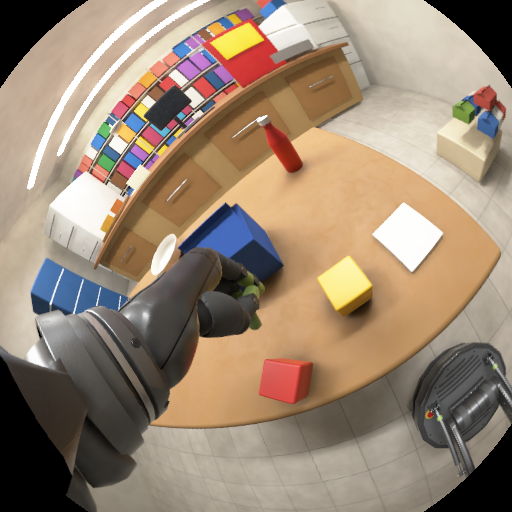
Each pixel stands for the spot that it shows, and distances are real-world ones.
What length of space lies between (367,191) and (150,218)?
2559 millimetres

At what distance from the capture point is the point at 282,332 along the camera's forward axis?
1.008ft

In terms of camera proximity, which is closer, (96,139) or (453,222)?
(453,222)

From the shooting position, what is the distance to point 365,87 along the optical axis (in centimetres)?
184.7

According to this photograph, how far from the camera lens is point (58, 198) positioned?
1749 mm

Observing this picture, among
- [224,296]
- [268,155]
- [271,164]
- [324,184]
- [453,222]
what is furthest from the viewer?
[268,155]

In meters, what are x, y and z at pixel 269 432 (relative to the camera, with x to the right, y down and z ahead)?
(0.091, 1.189, 0.835)

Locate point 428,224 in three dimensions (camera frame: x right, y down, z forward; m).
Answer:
(0.298, -0.054, 0.216)

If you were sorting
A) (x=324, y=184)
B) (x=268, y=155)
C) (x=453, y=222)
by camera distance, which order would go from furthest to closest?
(x=268, y=155), (x=324, y=184), (x=453, y=222)

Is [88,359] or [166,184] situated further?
[166,184]

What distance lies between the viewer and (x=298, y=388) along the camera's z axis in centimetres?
19.7

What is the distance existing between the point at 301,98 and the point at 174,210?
7.211 feet

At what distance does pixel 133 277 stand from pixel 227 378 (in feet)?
10.850

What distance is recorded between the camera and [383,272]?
24.8cm

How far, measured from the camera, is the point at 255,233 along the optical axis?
13.06 inches

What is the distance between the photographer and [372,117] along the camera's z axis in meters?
1.520

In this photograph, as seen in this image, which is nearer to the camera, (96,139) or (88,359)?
(88,359)

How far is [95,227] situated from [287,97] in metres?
3.590

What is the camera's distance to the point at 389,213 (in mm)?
277

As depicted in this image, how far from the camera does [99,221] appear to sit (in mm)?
2514

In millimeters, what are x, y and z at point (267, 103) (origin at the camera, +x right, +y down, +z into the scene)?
(132, -1750, 1608)

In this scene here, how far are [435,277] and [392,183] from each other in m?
0.214

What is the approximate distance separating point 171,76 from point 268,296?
427.6cm
